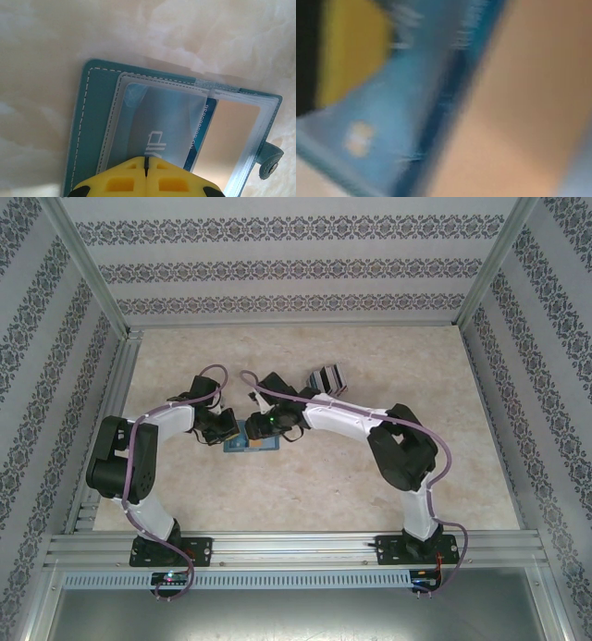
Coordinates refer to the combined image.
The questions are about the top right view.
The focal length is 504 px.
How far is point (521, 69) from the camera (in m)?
0.142
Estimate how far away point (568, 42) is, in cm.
13.6
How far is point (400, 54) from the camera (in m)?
0.161
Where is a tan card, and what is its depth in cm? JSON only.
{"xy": [527, 117], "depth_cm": 14.2}
